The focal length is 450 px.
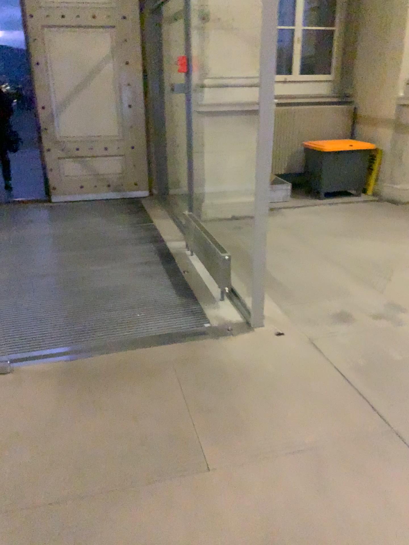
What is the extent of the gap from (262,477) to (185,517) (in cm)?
36

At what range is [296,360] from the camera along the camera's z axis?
268 cm

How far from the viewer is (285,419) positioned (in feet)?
7.21

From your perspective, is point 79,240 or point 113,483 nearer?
point 113,483

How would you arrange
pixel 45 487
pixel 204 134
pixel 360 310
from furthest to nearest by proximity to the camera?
pixel 204 134 → pixel 360 310 → pixel 45 487

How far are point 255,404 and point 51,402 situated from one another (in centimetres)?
104

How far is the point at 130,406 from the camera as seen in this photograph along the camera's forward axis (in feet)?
7.50

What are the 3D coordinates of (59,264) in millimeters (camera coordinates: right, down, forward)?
(-1299, -23, 4098)

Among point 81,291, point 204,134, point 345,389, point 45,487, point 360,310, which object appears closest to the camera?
point 45,487

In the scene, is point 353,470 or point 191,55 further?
point 191,55

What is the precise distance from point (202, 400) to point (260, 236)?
4.81 feet

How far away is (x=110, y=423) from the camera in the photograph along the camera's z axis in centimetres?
217

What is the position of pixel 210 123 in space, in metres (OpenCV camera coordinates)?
(0.08, -1.57, 4.98)

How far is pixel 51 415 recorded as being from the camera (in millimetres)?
2230

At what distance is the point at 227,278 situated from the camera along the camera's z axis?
3486 mm

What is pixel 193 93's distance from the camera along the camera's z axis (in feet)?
14.0

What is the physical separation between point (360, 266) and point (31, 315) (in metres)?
2.73

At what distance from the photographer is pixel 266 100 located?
477 cm

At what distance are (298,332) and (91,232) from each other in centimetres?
279

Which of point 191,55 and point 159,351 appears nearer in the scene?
point 159,351

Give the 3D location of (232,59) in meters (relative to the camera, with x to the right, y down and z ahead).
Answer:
(0.30, -2.21, 4.85)

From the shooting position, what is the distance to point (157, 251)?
4.39 metres

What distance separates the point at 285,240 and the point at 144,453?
3.07 meters
